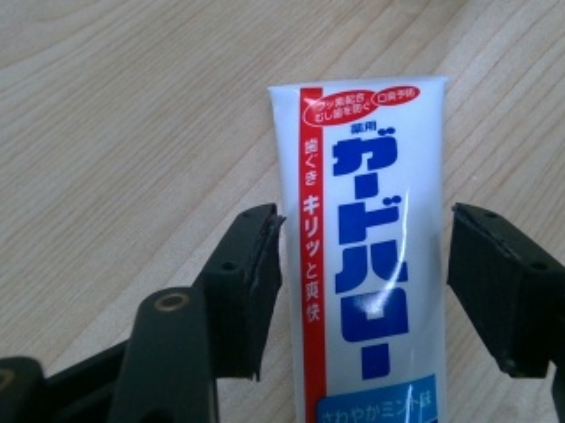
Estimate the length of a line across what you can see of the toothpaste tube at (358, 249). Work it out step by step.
True size: about 4.3 cm
Opposite edges: (289, 250), (441, 249)
Apparent size = sqrt((441 - 289)^2 + (250 - 249)^2) = 152 px
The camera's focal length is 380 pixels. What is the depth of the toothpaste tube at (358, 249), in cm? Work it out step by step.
Distance from the camera = focal length * true size / apparent size = 380 * 4.3 / 152 = 10.8 cm
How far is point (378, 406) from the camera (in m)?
0.09
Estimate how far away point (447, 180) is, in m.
0.14
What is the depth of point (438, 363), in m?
0.10
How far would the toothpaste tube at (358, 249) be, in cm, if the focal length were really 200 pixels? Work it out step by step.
Distance from the camera = focal length * true size / apparent size = 200 * 4.3 / 152 = 5.7 cm
